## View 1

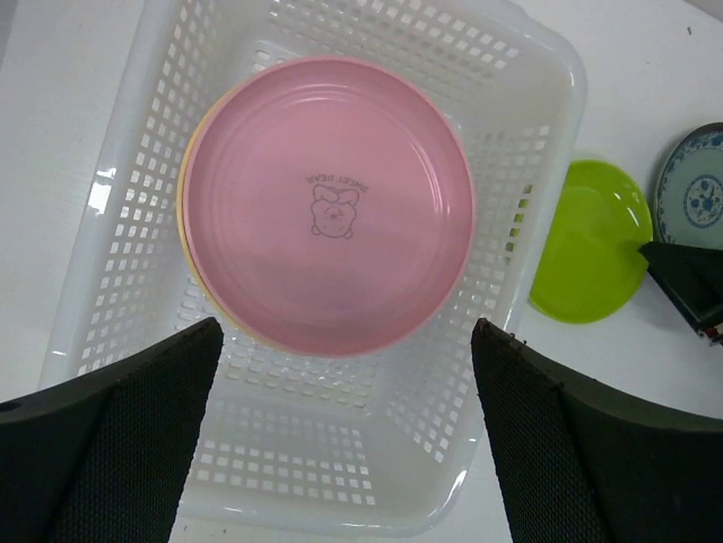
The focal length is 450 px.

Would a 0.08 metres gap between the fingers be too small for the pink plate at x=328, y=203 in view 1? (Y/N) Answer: Y
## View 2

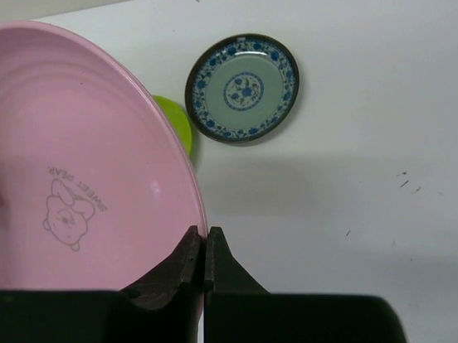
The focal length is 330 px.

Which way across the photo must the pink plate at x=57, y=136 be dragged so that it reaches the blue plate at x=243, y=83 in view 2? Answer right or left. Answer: right
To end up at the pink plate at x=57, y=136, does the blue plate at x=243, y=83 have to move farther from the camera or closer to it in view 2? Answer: closer
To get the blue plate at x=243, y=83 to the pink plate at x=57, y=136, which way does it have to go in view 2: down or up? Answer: down
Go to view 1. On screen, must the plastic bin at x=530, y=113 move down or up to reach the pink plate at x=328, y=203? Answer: down
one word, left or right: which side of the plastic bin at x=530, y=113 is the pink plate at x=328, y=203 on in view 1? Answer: left
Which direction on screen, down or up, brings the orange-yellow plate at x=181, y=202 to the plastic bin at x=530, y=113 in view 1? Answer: up
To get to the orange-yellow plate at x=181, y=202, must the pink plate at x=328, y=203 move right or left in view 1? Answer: left
